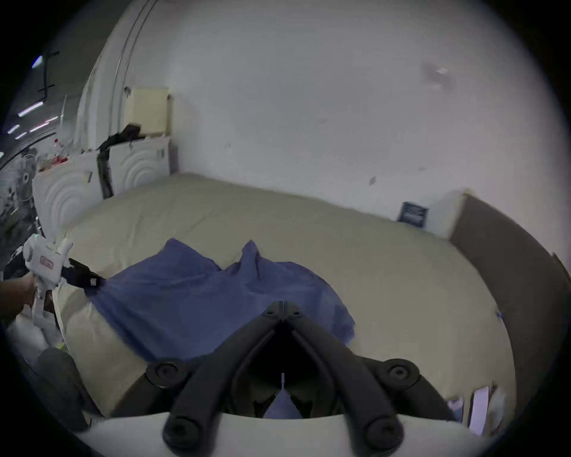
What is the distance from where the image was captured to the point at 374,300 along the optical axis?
33.4 centimetres

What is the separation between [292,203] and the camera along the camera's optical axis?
0.829 m

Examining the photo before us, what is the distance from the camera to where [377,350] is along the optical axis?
0.227 metres

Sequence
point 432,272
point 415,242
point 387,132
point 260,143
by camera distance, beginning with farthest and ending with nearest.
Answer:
point 260,143 → point 387,132 → point 415,242 → point 432,272

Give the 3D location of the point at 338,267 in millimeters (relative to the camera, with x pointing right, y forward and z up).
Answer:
(141, 433, -103)

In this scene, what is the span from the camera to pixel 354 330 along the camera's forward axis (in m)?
0.267

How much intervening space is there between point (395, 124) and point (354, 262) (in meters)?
0.785

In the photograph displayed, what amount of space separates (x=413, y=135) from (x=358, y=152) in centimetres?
34.4

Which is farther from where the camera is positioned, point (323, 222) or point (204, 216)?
point (323, 222)

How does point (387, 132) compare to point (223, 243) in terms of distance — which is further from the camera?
point (387, 132)

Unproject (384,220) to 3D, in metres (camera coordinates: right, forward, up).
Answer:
(0.525, 0.799, 0.042)

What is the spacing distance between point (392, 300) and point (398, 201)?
0.708m

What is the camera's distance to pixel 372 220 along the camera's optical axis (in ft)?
2.535

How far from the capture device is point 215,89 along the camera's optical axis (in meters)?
0.888

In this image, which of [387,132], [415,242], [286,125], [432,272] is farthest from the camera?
[286,125]

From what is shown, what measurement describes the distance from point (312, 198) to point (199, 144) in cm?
99.7

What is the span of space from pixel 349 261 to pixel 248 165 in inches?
35.52

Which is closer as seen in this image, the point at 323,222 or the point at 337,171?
the point at 323,222

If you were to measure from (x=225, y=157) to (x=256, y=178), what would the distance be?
0.959 ft

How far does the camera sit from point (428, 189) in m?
0.724

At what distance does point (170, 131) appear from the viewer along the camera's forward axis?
117.6 cm

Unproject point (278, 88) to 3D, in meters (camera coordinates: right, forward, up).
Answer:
(-0.042, 0.782, 0.838)

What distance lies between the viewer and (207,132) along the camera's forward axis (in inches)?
41.94
